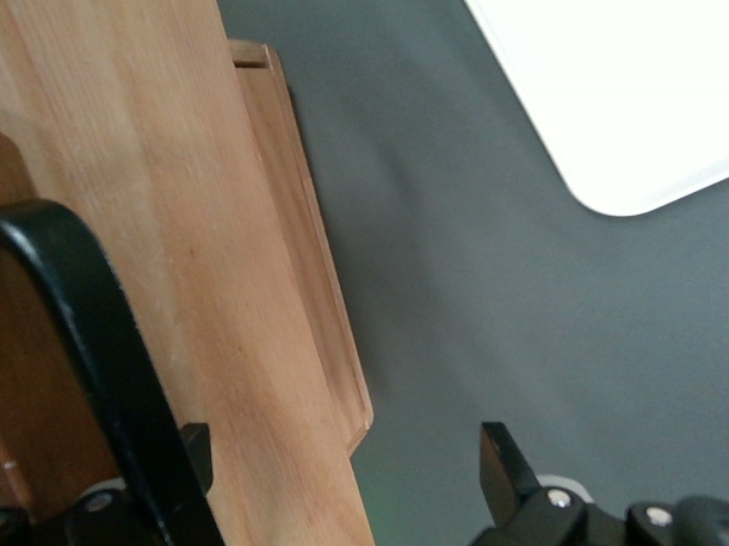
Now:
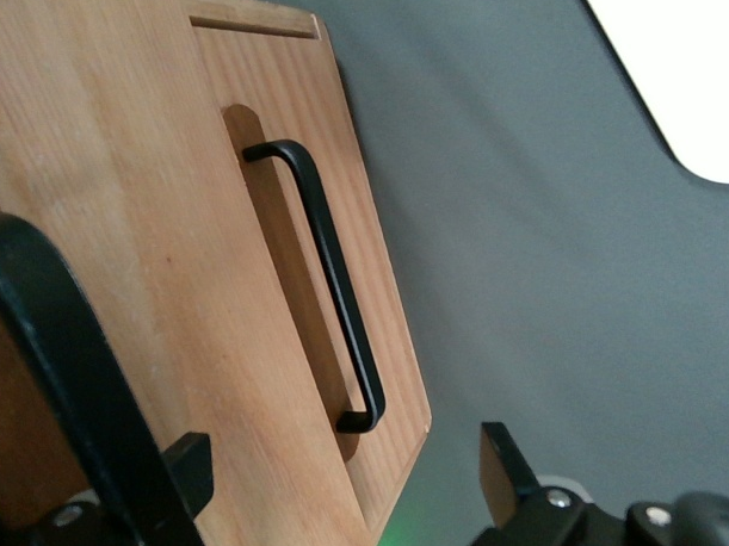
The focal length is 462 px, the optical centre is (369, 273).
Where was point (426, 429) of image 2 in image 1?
[366, 426]
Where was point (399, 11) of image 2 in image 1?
[339, 45]
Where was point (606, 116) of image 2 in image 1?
[515, 149]
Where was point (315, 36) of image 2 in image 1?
[265, 65]
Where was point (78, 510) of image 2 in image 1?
on the gripper
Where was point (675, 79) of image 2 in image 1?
[571, 120]
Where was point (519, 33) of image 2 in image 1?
[441, 72]
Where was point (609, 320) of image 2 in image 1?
[523, 333]
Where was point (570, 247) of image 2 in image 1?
[488, 265]
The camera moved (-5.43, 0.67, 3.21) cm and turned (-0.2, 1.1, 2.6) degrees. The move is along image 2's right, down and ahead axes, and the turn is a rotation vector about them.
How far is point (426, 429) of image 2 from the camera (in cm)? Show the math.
Same point in image 1: (366, 426)
Lens distortion: small
Corrected for the turn = (366, 426) rotated by (0.2, -1.1, -2.6) degrees = (364, 424)
Shift in x = 364 - 426 = -62 px
Pixels from centre = 364 - 369 = -5 px
Depth = (focal length * move right - pixels from centre * move ahead) / shift = (462 * (-5.43) - (-5) * 3.21) / (-62) = (-2508.66 - (-16.05)) / (-62) = -2492.61 / (-62) = 40.2 cm
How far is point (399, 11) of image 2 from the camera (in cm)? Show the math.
Same point in image 1: (339, 45)
Lens distortion: small
Corrected for the turn = (339, 45) rotated by (0.2, -1.1, -2.6) degrees = (320, 44)
Shift in x = 320 - 399 = -79 px
Pixels from centre = 320 - 369 = -49 px
Depth = (focal length * move right - pixels from centre * move ahead) / shift = (462 * (-5.43) - (-49) * 3.21) / (-79) = (-2508.66 - (-157.29)) / (-79) = -2351.37 / (-79) = 29.8 cm
